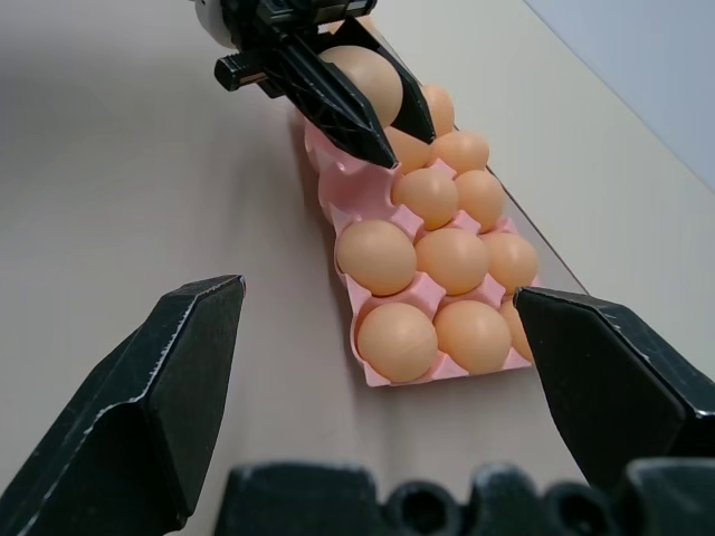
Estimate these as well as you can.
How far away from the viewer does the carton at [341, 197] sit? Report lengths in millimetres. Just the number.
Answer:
264
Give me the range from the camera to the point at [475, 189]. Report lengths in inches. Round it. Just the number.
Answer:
11
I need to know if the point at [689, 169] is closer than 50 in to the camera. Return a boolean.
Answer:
True
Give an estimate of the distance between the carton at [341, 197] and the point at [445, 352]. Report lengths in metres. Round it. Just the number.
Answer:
0.11
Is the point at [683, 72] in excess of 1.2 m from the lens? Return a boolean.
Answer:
False
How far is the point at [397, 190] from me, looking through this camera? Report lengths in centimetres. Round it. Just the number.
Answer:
28
